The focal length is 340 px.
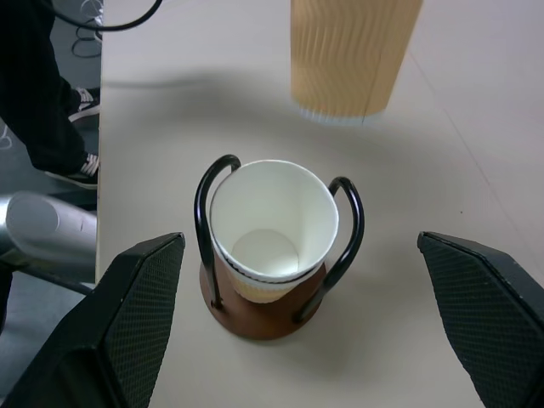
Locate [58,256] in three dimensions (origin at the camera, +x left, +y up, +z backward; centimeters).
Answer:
(27.0, -6.7, -42.9)

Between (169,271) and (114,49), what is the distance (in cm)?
39.5

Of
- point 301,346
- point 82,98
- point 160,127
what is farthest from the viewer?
point 82,98

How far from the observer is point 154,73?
15.01 inches

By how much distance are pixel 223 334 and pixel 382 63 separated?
0.700 feet

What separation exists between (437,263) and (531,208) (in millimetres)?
347

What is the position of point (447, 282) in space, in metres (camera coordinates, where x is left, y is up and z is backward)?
(-0.048, -0.021, -0.089)

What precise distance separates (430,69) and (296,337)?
1.289 feet

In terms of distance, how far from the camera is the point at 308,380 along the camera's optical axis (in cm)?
24.7

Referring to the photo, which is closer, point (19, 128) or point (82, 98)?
point (19, 128)

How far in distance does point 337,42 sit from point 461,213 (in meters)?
0.258

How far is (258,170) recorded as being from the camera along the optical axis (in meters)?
0.208

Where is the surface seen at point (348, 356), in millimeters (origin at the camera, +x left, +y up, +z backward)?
(-62, -116, -255)

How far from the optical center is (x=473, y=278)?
0.077 meters

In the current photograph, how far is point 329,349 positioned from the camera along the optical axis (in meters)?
0.257

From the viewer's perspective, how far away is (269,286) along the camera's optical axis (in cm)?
18.9

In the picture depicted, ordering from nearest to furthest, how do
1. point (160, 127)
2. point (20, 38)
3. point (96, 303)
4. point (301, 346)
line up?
point (96, 303) < point (301, 346) < point (160, 127) < point (20, 38)

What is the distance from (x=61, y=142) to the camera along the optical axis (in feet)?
3.263

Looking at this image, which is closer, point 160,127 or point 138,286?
point 138,286

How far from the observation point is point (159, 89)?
37.0cm

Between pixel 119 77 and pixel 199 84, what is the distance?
8.9 centimetres

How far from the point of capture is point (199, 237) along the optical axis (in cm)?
17.3
